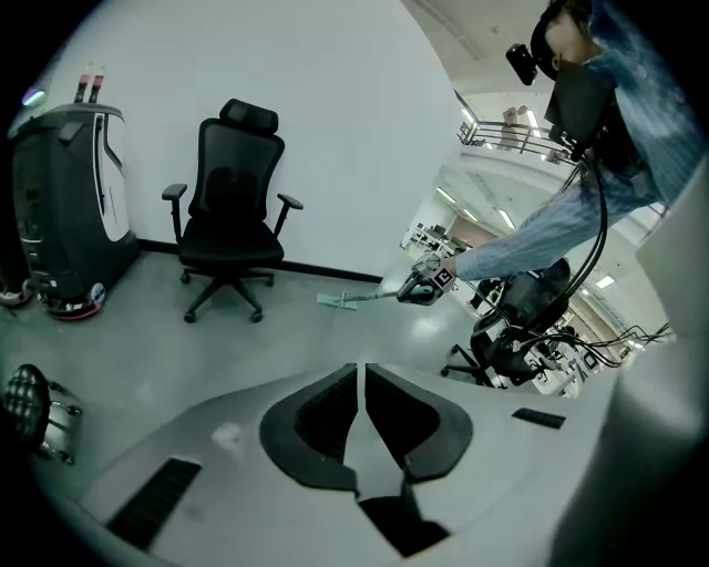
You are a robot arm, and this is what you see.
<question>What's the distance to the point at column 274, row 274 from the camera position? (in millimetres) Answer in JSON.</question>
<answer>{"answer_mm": 1420}</answer>
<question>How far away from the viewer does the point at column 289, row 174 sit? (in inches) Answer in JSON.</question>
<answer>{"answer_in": 41.1}</answer>
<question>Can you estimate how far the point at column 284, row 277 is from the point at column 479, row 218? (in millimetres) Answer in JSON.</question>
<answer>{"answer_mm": 5269}</answer>
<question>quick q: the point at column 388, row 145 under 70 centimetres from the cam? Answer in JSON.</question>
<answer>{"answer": false}</answer>
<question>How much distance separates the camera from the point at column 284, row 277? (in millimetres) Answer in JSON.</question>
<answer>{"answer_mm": 1446}</answer>
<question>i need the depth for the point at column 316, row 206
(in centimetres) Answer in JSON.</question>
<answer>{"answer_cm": 127.4}</answer>
